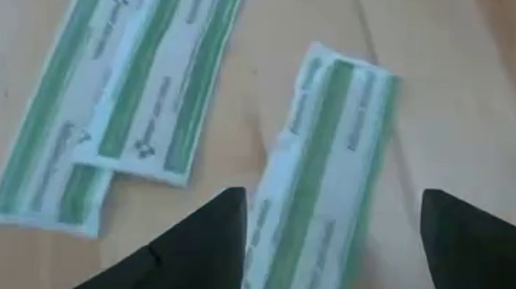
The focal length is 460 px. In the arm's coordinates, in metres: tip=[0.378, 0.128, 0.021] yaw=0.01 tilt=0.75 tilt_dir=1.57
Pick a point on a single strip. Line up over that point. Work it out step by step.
Single strip: at (318, 190)
Going straight down, the gripper lands at: (326, 229)
Offset right in the image: about -0.002 m
Offset up in the image: about 0.012 m
Image right, in the arm's axes = (cos(yaw), sin(yaw)) = (cos(0.01), sin(0.01)) = (1.000, 0.010)
Image up, in the arm's axes = (-sin(yaw), cos(yaw)) = (-0.010, 1.000)
Move = offset right * image right + offset up * image up = -0.002 * (1.000, 0.010) + 0.012 * (-0.010, 1.000) = (-0.002, 0.012) m
Goal = tip + move = (0.378, 0.128) + (-0.002, 0.012) = (0.376, 0.140) m
Distance to move = sqrt((-0.002)^2 + 0.012^2) = 0.012 m
Lined up already (within 0.02 m)? 0.012 < 0.02, so yes
